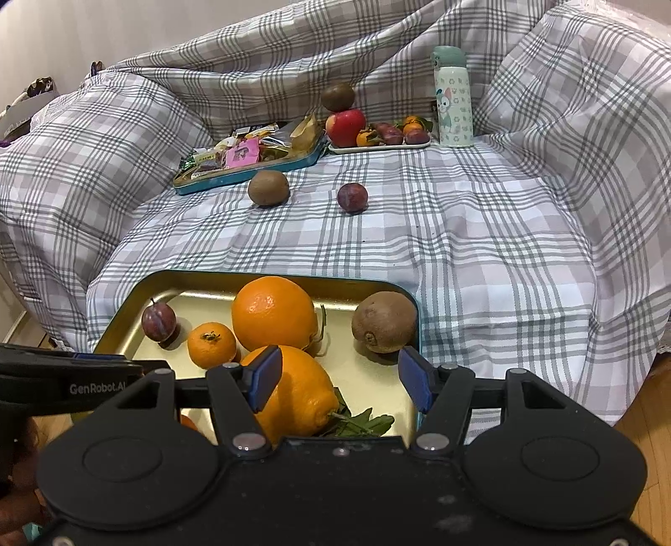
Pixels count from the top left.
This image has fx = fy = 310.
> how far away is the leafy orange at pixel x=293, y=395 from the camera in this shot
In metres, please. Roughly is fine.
Roughly 0.17 metres from the viewpoint.
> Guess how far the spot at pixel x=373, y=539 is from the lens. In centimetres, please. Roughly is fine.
It's 3 centimetres away.
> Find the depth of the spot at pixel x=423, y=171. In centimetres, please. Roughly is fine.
Estimated at 45 centimetres.
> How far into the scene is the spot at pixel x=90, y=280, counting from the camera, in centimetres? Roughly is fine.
41 centimetres, roughly.
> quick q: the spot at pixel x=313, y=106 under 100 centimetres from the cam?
yes
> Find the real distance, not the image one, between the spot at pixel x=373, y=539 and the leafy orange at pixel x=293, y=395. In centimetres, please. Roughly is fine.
Best guess: 15 centimetres.
